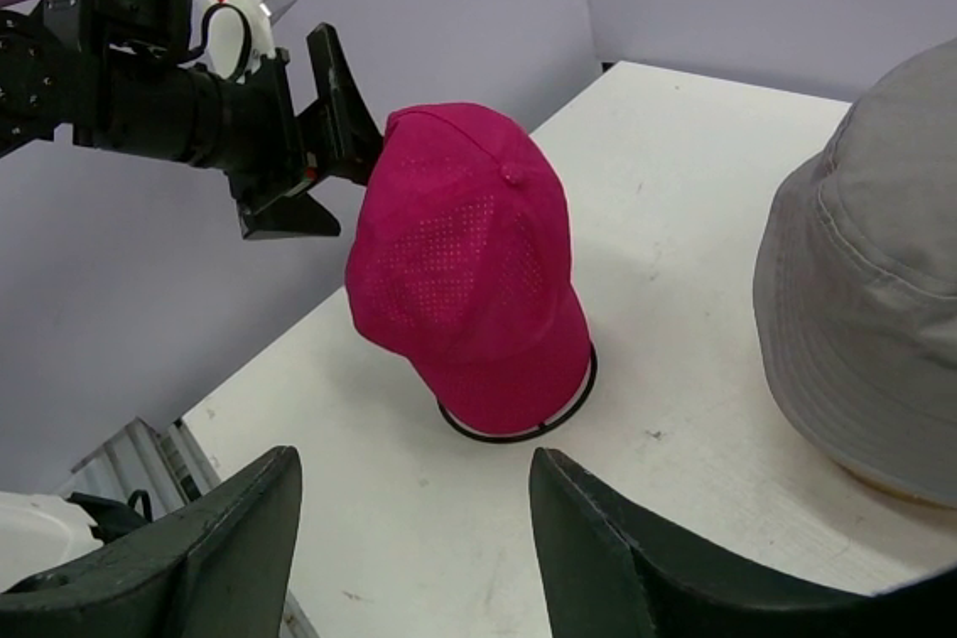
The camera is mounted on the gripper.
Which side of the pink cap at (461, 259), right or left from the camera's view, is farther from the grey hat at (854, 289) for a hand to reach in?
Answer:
left
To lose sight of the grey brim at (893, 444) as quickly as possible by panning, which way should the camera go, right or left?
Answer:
left
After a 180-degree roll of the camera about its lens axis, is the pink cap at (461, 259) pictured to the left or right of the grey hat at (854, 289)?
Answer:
right
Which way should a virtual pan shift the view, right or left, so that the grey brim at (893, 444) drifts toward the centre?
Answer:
right
